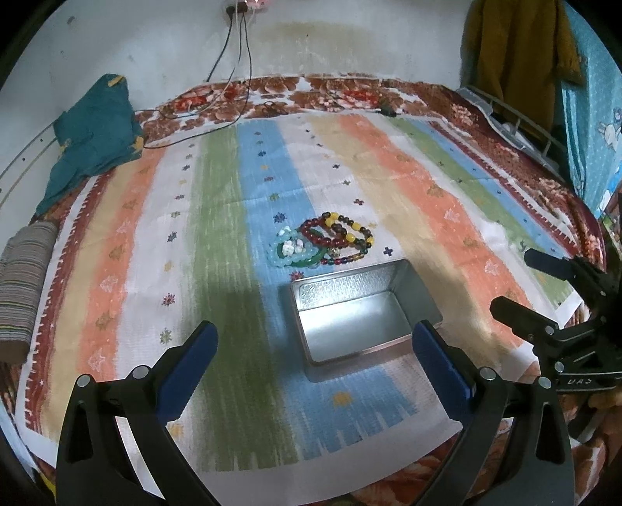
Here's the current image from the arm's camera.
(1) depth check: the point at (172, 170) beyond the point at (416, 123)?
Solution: no
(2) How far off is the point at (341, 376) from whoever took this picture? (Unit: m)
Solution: 0.232 m
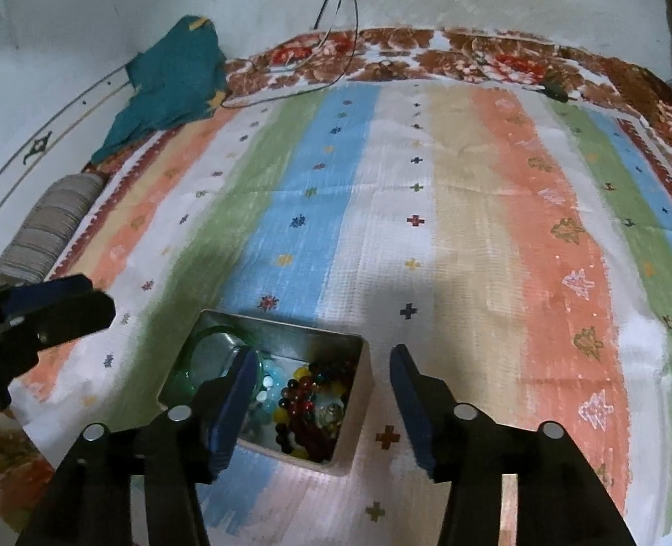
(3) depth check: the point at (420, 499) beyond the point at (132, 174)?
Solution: no
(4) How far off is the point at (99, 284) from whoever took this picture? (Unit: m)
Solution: 0.384 m
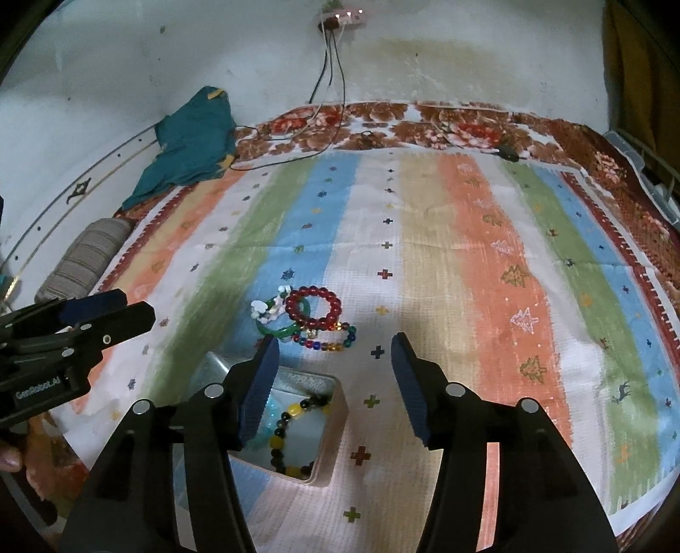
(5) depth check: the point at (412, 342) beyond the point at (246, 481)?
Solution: yes
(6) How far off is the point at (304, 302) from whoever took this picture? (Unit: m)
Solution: 0.342 m
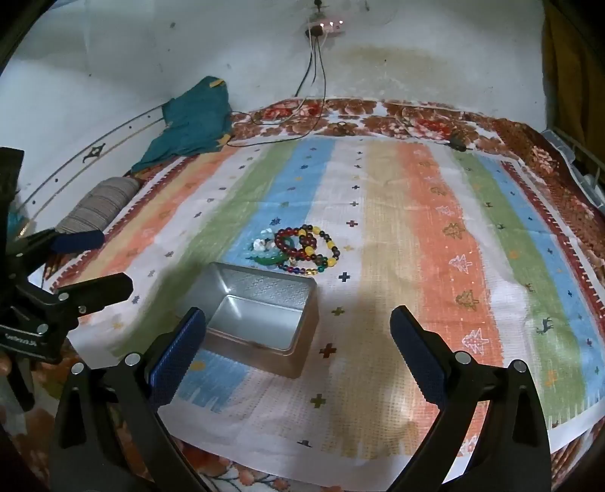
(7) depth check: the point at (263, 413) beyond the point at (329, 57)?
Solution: no
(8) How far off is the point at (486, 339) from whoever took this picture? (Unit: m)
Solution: 0.211 m
